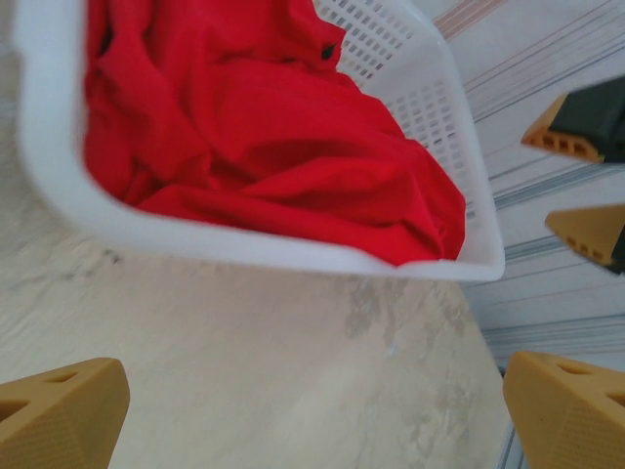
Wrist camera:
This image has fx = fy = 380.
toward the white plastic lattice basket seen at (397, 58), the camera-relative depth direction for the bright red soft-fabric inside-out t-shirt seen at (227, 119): farther
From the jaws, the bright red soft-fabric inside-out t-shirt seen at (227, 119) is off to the left as seen in the photo.
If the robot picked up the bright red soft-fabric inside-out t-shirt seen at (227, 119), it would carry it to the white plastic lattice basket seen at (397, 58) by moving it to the right in the frame.
